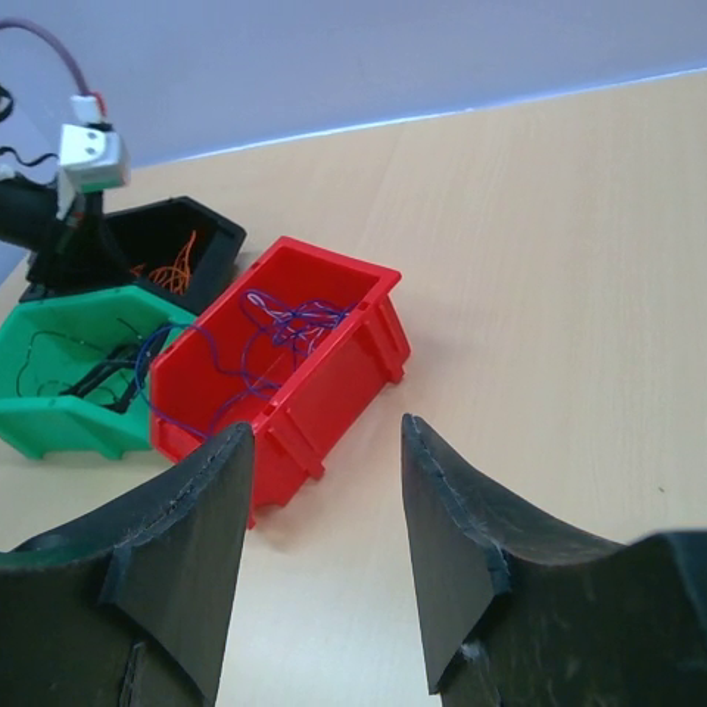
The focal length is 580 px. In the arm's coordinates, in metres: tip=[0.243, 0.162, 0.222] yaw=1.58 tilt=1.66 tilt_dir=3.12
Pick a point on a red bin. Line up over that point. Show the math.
Red bin: at (318, 396)
Where the gripper would land: (485, 669)
Error right in the picture ≈ -0.066 m
Error up in the picture ≈ 0.148 m
Picture right, in the arm's axes = (cos(yaw), sin(yaw)) = (cos(1.58), sin(1.58)) = (-0.009, 1.000)
Picture up, in the arm's axes = (-sin(yaw), cos(yaw)) = (-1.000, -0.009)
Move = error right × picture right + error up × picture up = -0.066 × (-0.009, 1.000) + 0.148 × (-1.000, -0.009) = (-0.147, -0.067) m
Goal = tip + move = (0.243, 0.162) + (-0.147, -0.067) = (0.096, 0.095) m
Distance to move = √((-0.147)² + (-0.067)²) = 0.162 m
Lined up to begin with (within 0.02 m)? 0.162 ≥ 0.02, so no
